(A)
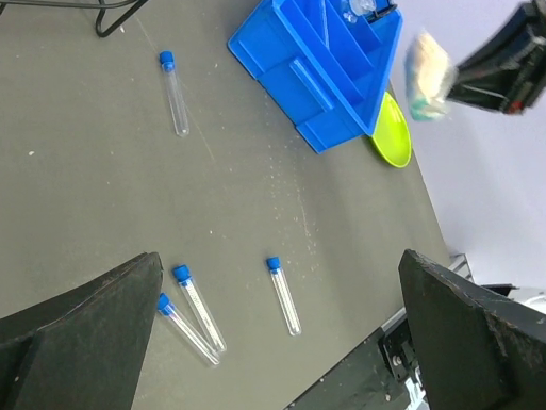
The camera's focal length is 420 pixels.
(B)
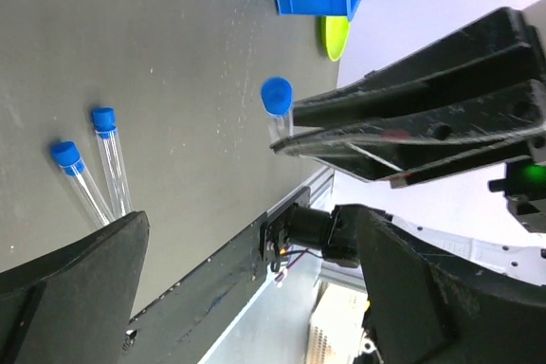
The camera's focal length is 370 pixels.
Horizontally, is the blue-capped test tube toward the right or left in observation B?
Left
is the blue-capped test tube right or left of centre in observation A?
Left
